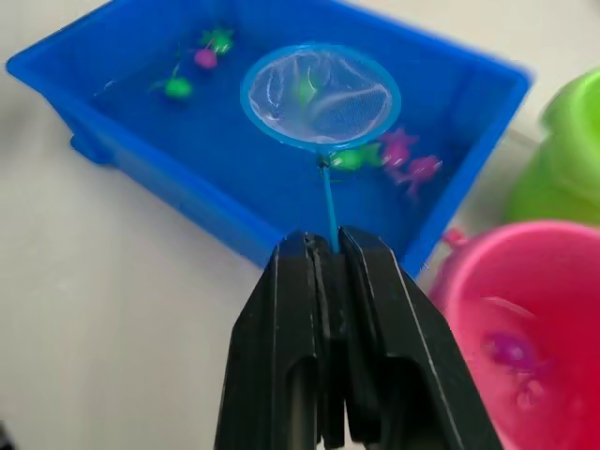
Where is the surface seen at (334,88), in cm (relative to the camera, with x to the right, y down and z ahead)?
(1.8, -6.9, 18.9)

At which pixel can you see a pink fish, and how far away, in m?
[511, 352], 0.212 m

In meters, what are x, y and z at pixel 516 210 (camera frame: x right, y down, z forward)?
(0.156, -0.009, 0.262)

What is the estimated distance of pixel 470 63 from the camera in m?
0.261

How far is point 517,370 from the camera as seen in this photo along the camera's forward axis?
0.690 ft

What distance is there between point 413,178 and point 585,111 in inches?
4.17

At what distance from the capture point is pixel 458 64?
0.267 m

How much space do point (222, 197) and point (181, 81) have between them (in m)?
0.175

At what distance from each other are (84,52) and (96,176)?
9.6cm

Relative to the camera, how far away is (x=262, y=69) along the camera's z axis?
7.38 inches

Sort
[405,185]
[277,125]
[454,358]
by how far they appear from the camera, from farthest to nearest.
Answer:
[405,185] → [277,125] → [454,358]

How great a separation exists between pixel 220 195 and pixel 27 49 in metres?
0.187

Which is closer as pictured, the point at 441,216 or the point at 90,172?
the point at 441,216

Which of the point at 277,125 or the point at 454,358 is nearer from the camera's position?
the point at 454,358

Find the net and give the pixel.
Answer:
[321,97]

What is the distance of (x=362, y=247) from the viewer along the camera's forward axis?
7.5 centimetres

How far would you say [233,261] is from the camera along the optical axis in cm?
26.2

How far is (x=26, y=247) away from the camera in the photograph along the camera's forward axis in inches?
10.96

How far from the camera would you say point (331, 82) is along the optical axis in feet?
0.624
